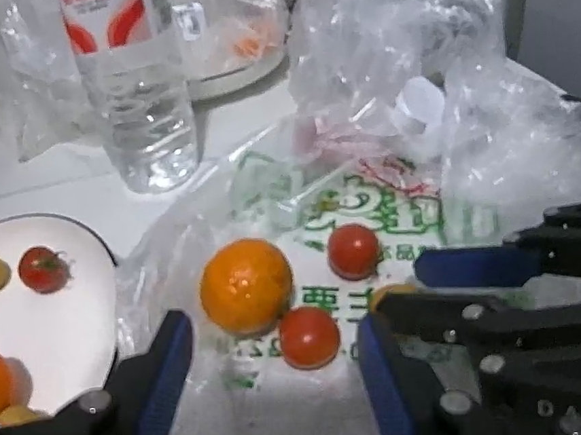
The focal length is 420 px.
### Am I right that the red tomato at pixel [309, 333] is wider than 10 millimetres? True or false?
true

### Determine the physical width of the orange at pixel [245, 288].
roughly 39 millimetres

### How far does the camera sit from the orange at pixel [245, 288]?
roughly 176 millimetres

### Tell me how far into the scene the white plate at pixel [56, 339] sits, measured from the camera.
roughly 196 millimetres

